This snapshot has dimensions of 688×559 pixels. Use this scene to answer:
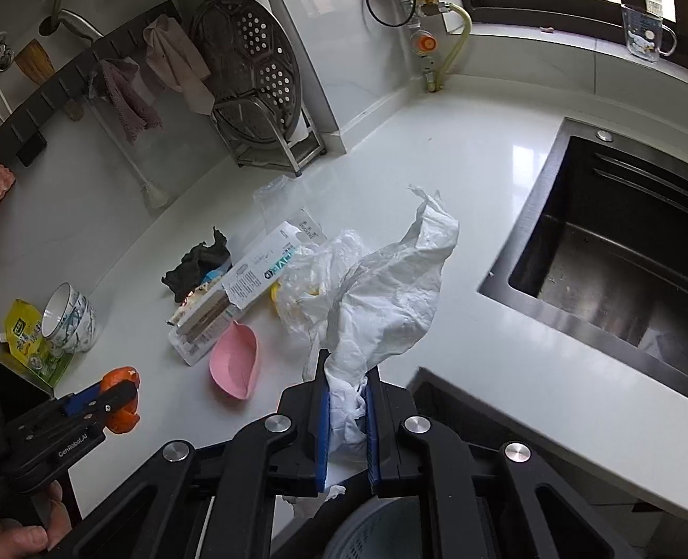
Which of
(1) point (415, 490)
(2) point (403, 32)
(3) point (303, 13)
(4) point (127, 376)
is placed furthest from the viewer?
(2) point (403, 32)

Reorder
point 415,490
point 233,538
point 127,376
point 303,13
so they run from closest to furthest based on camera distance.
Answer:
point 233,538 < point 415,490 < point 127,376 < point 303,13

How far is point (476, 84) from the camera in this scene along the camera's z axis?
56.2 centimetres

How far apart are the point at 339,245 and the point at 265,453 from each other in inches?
11.71

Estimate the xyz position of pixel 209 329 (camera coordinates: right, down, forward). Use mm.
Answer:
(-163, 60, 364)

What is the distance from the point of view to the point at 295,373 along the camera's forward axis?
0.31 metres

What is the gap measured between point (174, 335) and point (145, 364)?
0.311 feet

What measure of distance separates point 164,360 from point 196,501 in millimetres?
394

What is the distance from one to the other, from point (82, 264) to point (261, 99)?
0.47 metres

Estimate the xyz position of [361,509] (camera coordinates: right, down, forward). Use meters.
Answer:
(0.017, 0.228, 0.261)

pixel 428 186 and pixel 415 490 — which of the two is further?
pixel 428 186

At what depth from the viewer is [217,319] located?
14.30 inches

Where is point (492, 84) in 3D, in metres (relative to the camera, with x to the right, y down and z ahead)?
(0.311, -0.413, 0.537)

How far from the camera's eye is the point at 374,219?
41.7 cm

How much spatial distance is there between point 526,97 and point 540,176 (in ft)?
0.92

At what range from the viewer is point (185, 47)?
42.4 centimetres

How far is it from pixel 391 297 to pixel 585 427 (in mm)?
223

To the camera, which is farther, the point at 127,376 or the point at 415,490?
the point at 127,376

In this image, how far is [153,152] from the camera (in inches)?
21.01

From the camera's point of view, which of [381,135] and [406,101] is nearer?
[381,135]

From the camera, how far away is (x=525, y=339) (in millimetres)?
256

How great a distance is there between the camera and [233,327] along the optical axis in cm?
35.6

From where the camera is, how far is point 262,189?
0.38m
